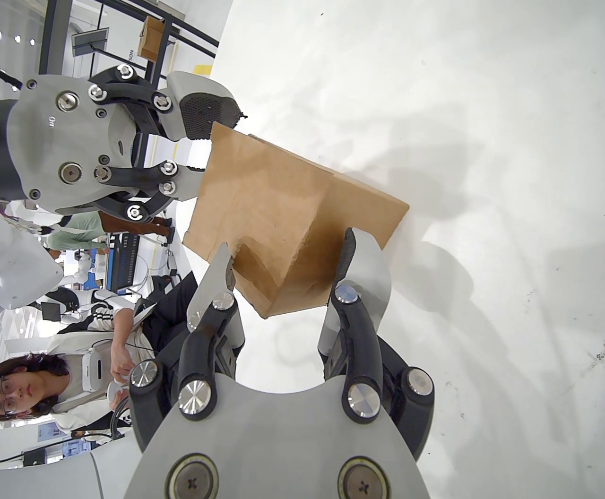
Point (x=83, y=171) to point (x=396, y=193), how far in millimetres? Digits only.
182

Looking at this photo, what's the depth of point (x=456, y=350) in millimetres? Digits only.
116

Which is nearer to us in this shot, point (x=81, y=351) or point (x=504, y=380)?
point (x=504, y=380)

